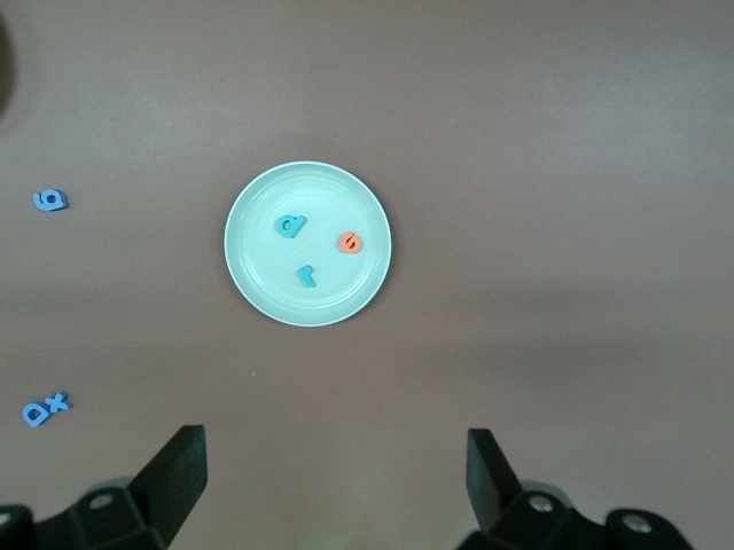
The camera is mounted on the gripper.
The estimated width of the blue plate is 19.8 cm.
